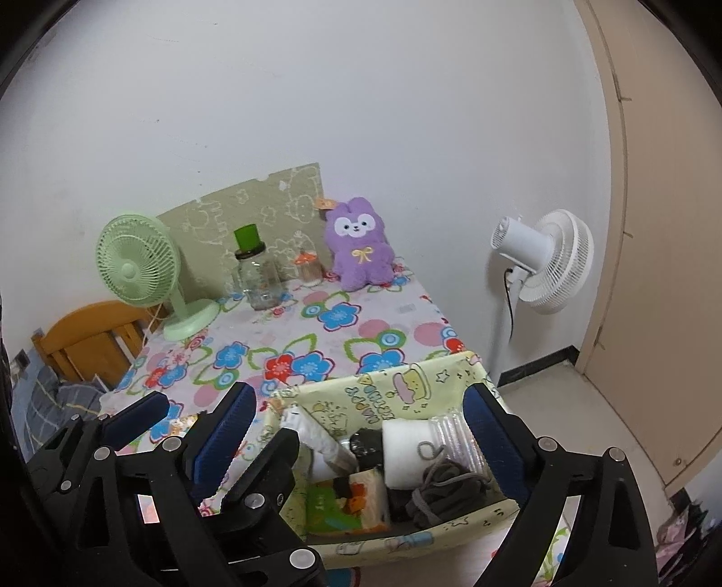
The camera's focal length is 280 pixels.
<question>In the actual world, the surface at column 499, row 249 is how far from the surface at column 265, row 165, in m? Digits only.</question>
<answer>0.610</answer>
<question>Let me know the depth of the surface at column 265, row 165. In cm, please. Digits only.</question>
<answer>58.1</answer>
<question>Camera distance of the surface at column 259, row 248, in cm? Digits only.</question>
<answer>55.2</answer>
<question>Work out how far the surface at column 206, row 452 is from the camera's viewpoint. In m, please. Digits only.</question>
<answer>0.067</answer>
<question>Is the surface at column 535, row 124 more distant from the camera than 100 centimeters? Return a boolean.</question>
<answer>False</answer>
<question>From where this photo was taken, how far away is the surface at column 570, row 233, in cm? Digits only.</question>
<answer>50.7</answer>
